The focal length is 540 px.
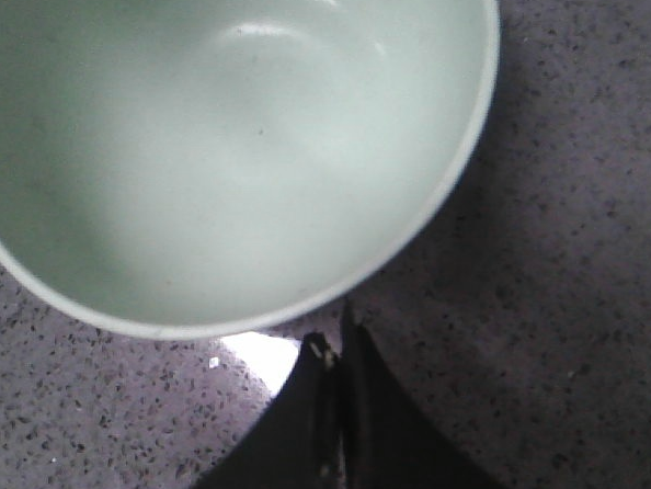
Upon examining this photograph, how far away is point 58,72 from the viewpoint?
15.3 cm

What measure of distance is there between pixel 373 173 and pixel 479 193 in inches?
1.31

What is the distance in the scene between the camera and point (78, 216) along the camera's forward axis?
148 mm

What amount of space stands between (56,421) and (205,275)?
0.070 m

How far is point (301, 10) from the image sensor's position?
6.85 inches

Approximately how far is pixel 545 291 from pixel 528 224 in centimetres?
2.0

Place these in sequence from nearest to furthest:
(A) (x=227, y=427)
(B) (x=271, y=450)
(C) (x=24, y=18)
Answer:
(B) (x=271, y=450), (C) (x=24, y=18), (A) (x=227, y=427)

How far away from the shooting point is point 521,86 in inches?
6.70

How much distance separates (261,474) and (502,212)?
0.120 meters

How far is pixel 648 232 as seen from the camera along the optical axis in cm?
15.7

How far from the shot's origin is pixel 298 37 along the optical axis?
176mm

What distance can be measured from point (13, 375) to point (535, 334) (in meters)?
0.163

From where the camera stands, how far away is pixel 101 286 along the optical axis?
0.426 ft

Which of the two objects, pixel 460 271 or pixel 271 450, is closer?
pixel 271 450

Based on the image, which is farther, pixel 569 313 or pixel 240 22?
pixel 240 22

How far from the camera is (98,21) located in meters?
0.160

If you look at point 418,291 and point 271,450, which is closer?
point 271,450

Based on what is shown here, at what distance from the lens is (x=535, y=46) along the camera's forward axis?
17.2cm

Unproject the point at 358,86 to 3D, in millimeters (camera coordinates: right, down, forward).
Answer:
(11, -51, 171)

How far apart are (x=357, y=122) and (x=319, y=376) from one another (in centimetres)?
10.0

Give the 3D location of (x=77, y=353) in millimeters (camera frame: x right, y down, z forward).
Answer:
(-79, 35, 175)

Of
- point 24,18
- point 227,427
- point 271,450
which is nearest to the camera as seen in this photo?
point 271,450

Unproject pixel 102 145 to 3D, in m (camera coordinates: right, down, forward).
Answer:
(-0.067, -0.030, 0.163)
